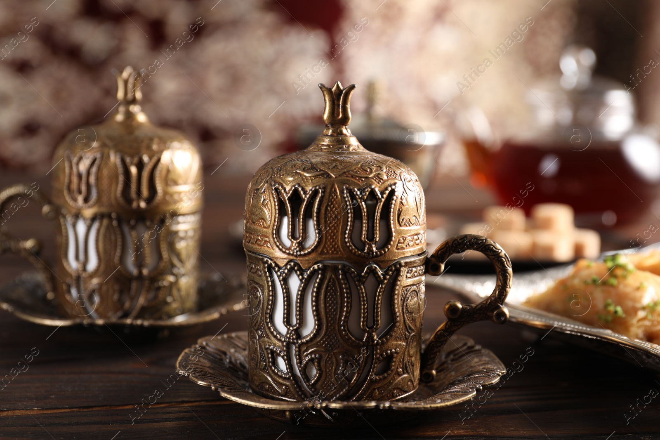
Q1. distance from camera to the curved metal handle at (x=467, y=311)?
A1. That's 34.3 centimetres.

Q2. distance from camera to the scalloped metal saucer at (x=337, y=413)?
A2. That's 32.1 centimetres.

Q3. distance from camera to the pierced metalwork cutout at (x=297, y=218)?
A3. That's 32.3 centimetres.

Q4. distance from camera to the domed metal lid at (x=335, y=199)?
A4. That's 32.1 centimetres.

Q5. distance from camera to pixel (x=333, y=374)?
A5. That's 32.9 centimetres.

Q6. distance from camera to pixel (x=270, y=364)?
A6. That's 33.6 centimetres.

